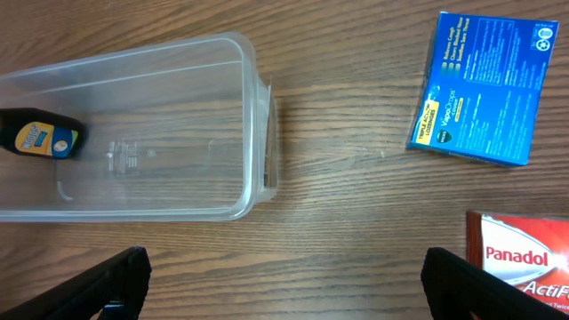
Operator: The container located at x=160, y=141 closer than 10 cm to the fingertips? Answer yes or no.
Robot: No
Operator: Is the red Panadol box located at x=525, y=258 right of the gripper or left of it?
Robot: Right
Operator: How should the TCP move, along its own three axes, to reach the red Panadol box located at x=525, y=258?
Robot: 17.1 cm to the right / 7.6 cm down / 8.3 cm forward
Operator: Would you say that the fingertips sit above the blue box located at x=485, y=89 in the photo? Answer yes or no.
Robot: No
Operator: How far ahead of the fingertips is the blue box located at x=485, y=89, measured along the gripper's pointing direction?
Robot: About 15.1 cm
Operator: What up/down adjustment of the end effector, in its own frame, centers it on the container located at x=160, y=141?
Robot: 4.8 cm down
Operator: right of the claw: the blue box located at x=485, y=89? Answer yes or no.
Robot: Yes
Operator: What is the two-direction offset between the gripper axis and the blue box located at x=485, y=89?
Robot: 15.6 cm to the right / 2.9 cm up
